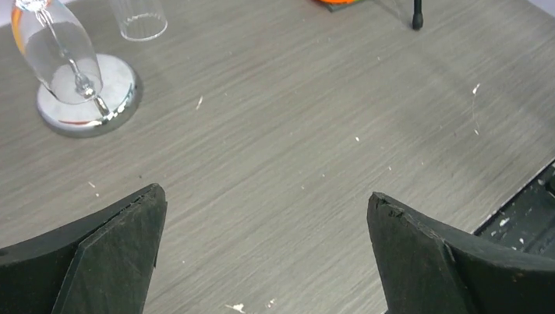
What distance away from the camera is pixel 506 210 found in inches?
17.79

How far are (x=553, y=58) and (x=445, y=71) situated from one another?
8.36 inches

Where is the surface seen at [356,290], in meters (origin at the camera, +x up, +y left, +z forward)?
(-0.155, -0.092, 0.393)

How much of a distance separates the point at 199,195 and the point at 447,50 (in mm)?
496

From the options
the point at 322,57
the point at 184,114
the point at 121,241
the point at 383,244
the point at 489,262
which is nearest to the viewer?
the point at 489,262

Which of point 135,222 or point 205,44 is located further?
point 205,44

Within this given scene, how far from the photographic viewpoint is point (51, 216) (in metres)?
0.414

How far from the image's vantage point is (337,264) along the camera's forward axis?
406mm

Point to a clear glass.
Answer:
[60, 44]

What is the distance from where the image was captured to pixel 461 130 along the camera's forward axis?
0.512 m

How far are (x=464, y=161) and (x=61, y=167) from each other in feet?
1.848

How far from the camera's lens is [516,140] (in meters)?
0.509

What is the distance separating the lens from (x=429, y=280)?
0.091 metres

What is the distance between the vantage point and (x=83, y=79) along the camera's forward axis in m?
0.373

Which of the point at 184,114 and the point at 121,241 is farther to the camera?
the point at 184,114

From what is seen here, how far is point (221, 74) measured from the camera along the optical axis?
541mm

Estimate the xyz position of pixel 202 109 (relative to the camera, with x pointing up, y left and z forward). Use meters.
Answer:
(0.072, 0.113, 0.505)

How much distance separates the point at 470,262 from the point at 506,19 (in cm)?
75.5
